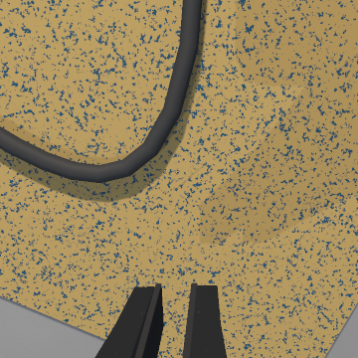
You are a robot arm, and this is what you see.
Point (172, 186) sits 11.6cm from the camera.
The distance from the camera to point (163, 188) comes out to 11.6cm.
The camera is separated from point (317, 28) by 10.4cm.
